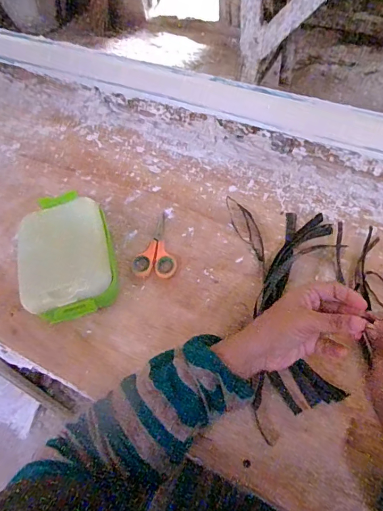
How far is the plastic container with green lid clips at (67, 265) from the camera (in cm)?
51.6
